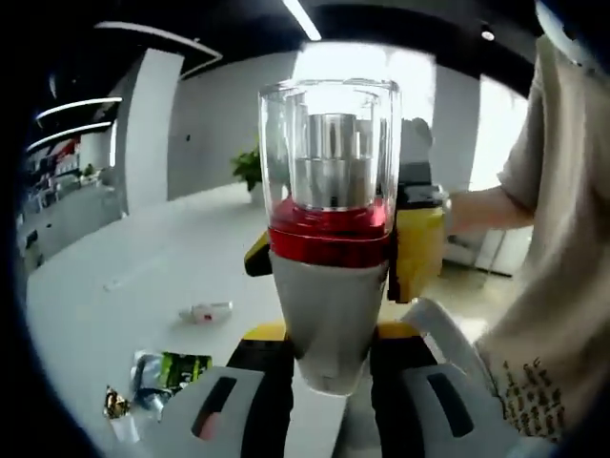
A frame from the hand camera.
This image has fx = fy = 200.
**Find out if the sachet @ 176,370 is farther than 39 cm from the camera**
no

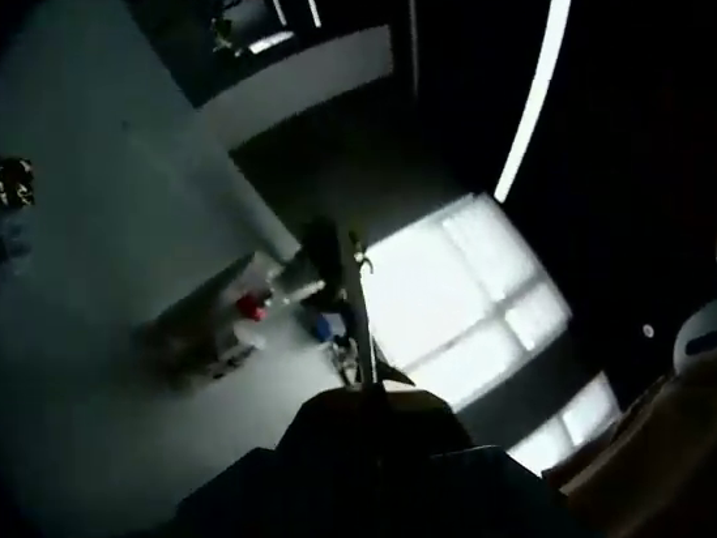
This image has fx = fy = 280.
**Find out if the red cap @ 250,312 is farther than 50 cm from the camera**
no

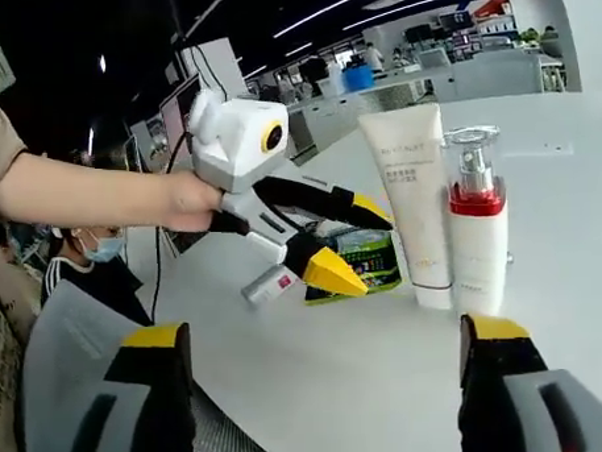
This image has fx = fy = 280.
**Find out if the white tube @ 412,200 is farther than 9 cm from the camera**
yes

